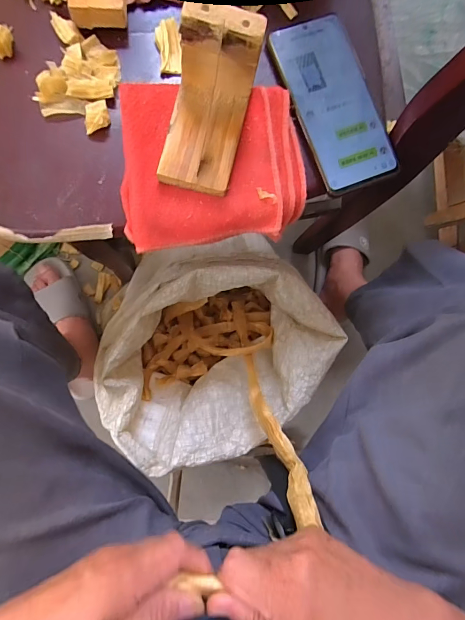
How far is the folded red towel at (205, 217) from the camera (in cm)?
33.1
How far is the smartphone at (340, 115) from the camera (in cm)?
34.2
